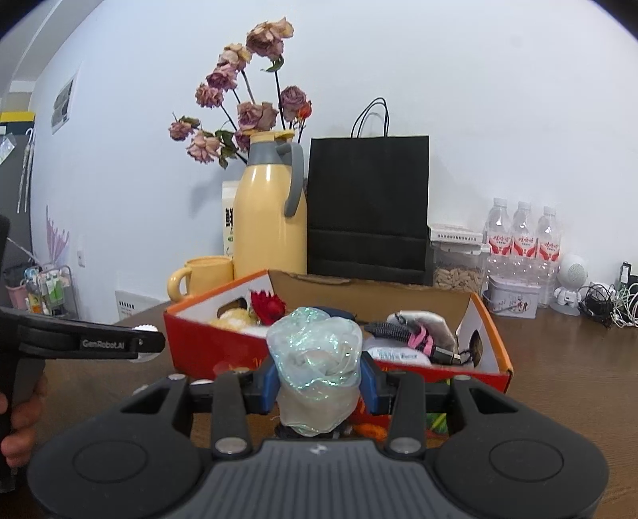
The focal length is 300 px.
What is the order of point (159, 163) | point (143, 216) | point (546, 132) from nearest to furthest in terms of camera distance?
point (546, 132)
point (159, 163)
point (143, 216)

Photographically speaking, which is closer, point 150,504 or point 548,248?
point 150,504

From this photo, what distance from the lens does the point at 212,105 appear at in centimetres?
56.1

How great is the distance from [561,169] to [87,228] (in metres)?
1.831

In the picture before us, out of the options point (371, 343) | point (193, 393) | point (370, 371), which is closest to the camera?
point (193, 393)

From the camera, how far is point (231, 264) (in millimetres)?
537

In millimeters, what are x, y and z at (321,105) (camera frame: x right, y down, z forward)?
(5, -454, 641)

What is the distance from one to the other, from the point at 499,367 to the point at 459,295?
20.3 cm

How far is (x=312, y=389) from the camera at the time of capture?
12.1 centimetres

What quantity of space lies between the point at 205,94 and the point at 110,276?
3.253ft

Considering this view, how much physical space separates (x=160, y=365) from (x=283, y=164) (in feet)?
1.236

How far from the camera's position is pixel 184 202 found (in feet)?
2.821

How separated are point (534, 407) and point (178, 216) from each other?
3.320 ft

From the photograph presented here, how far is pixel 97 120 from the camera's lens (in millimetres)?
950

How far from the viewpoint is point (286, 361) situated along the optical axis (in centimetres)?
12.4

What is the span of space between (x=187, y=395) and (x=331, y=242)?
1.786 feet

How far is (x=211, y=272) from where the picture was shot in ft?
1.665

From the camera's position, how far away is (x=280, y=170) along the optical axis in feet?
1.577

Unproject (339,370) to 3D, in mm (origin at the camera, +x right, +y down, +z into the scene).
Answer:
(8, 35, 123)

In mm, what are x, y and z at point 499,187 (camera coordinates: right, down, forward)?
(402, -225, 551)

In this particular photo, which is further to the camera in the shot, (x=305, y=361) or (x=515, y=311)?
(x=515, y=311)

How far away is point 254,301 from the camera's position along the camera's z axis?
33.1 centimetres

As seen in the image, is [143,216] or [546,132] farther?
[143,216]
